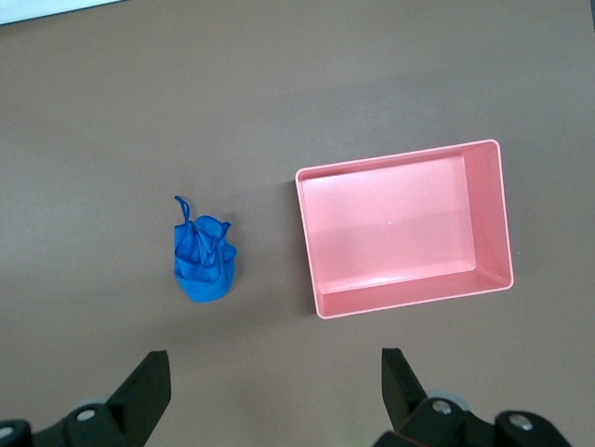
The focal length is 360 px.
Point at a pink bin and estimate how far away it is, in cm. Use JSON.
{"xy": [405, 228], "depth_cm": 65.4}
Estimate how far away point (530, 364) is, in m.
0.684
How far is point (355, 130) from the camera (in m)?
0.637
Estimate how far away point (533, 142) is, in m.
0.641
